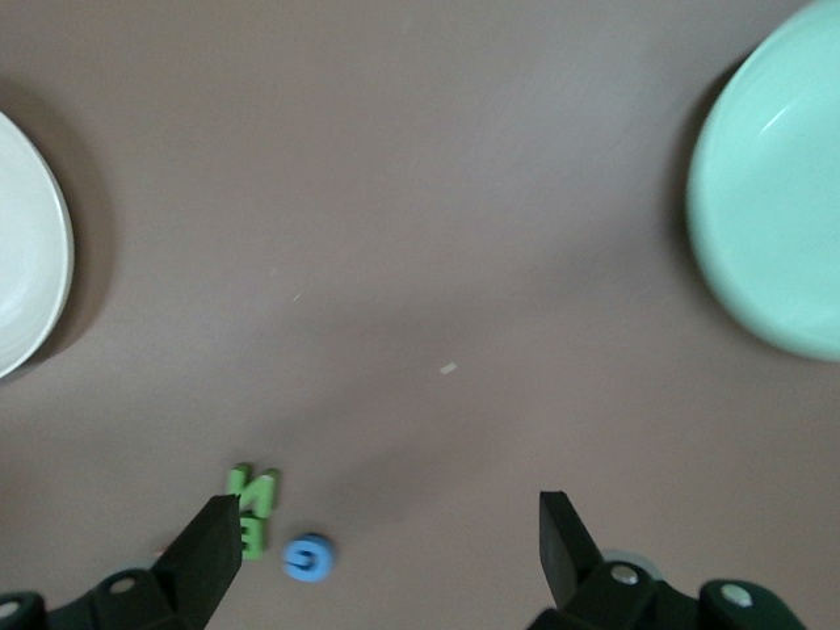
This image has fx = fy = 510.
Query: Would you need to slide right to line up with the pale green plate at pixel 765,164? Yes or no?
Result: Yes
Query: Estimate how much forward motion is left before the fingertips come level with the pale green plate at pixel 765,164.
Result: Approx. 15.3 centimeters
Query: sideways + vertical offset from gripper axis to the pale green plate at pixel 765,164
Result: Right: 21.8 centimeters, up: 13.4 centimeters
